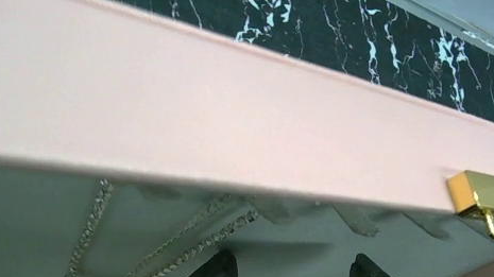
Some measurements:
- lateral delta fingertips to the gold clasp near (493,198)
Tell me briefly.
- Approximately 4.7 centimetres to the right.
